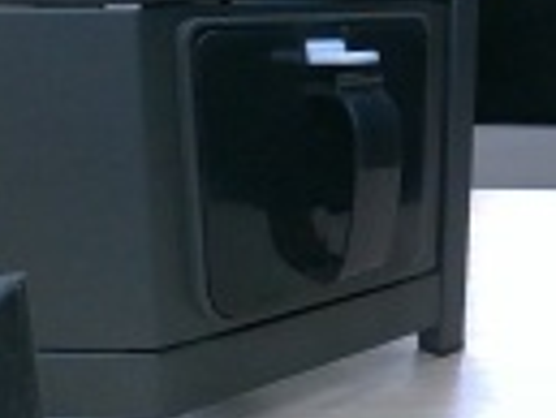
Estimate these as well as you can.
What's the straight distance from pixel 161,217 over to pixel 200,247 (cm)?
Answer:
1.0 cm
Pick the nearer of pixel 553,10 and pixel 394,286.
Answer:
pixel 394,286
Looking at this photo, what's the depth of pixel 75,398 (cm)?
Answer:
20.0 cm
